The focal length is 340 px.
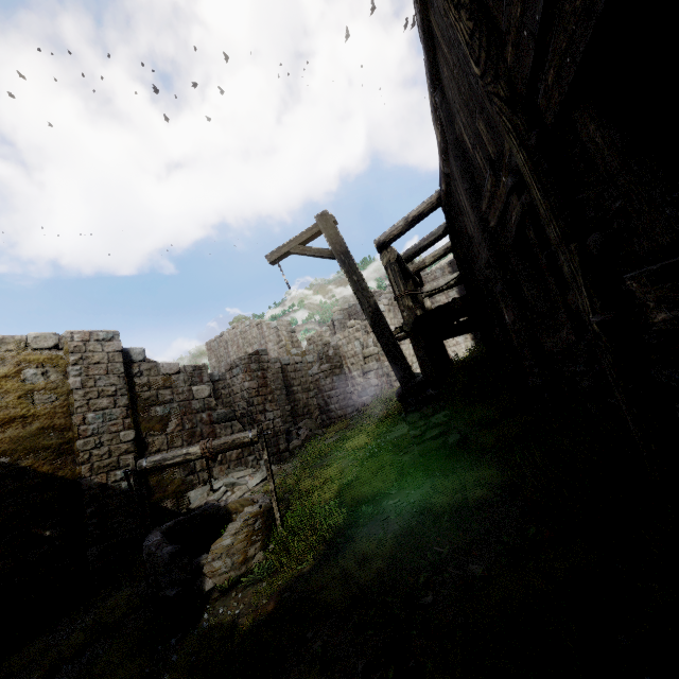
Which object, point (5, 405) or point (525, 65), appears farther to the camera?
point (5, 405)

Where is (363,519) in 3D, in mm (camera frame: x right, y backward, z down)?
(310, -4406, 2334)

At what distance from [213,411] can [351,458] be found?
604 cm

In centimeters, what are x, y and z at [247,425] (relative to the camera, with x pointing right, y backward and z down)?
(-354, -1308, 333)

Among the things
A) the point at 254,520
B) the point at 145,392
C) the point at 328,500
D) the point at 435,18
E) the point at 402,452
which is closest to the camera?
the point at 435,18

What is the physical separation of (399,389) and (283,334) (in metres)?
23.1

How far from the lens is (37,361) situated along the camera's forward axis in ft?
29.4

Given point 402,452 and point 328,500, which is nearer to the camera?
point 328,500

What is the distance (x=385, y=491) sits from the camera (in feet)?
16.0

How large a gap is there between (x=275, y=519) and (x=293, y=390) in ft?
52.4

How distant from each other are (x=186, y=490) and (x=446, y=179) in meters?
11.4

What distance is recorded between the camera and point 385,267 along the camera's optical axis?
402 inches

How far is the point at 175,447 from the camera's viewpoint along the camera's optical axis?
1080 cm

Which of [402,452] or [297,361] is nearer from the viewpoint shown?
[402,452]

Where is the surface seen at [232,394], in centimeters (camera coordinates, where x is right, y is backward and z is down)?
(-430, -1370, 221)

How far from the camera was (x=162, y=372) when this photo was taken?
36.8 ft

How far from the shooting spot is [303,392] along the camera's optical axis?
22.2 meters

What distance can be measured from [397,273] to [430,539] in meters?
7.86

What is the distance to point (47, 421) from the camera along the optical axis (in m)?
8.72

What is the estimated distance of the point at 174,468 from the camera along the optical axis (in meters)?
10.6

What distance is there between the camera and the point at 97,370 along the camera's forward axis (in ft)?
31.5

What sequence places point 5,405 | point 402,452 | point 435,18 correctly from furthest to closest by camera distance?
point 5,405
point 402,452
point 435,18

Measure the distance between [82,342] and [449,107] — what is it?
10.6 meters
